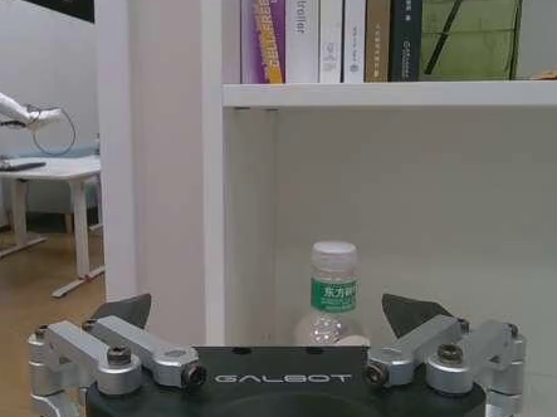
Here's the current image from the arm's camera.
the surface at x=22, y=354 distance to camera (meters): 2.1
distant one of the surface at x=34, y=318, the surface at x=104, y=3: surface at x=34, y=318
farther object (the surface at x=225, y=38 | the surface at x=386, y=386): surface at x=225, y=38
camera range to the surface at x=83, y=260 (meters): 3.1
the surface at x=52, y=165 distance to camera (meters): 3.3
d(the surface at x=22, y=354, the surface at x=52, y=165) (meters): 1.6
